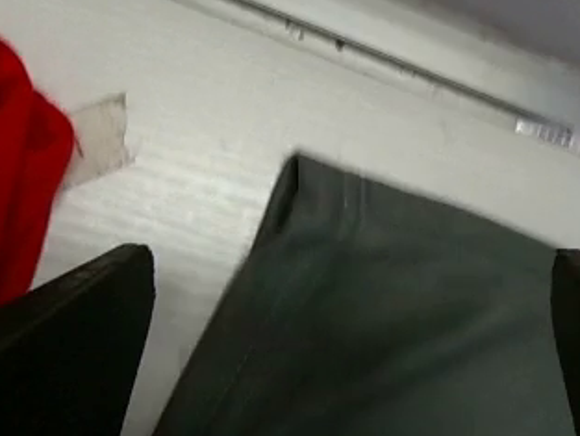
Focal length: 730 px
Let me know the depth of the surface at 293,314. (Unit: cm) No need to be exact. Answer in a sentence. From the viewpoint of this photo, the surface at 293,314 is 22 cm away.
Distance from the surface at 249,2 to the surface at 458,184 in cm? No need to be exact. Answer in a sentence. A straight line from the surface at 458,184 to the surface at 249,2 would be 9 cm long.
Estimate the distance from the camera to the surface at 115,305. (Unit: cm) No need to be exact. Answer in a sentence. Along the camera's viewing axis, the surface at 115,305 is 14 cm out.
